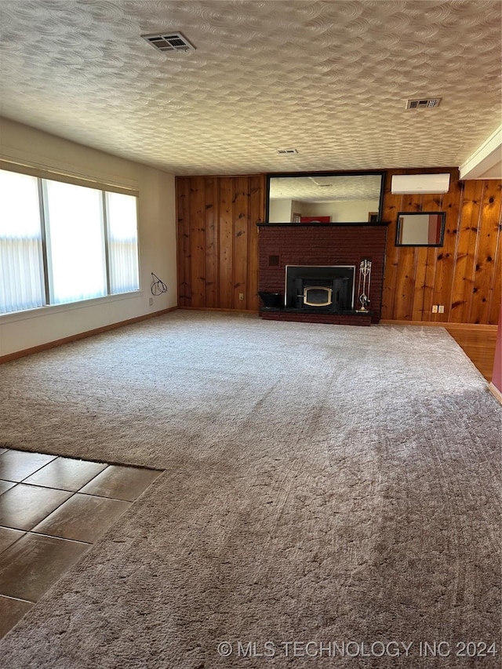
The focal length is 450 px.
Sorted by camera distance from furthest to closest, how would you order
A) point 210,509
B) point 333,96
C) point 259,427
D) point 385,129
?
1. point 385,129
2. point 333,96
3. point 259,427
4. point 210,509

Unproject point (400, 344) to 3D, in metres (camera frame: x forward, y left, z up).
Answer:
(5.42, -1.81, -0.12)

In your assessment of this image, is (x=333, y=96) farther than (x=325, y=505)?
Yes

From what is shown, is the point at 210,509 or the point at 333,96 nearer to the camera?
the point at 210,509

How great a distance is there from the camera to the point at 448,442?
2.72m

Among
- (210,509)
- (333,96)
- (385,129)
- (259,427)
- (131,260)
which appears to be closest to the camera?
(210,509)

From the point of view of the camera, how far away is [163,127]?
4.55 metres

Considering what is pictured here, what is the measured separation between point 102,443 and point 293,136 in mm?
3734

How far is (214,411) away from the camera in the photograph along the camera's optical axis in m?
3.15

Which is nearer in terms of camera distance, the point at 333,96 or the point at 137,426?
the point at 137,426

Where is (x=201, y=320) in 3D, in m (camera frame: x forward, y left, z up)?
(6.95, 0.76, 0.22)

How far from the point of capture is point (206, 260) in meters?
7.84

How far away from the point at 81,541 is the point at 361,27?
287cm

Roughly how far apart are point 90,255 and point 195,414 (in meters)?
3.37

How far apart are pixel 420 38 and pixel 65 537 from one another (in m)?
3.11

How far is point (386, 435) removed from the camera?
9.18ft

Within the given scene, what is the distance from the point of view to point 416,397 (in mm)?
3502

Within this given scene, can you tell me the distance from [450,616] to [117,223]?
5.82 metres

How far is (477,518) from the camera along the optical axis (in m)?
1.98

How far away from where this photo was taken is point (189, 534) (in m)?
1.85

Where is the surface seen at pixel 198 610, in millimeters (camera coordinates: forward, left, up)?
(1467, 173, -904)

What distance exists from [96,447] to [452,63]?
3236 mm

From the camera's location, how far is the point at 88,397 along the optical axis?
3.41 metres
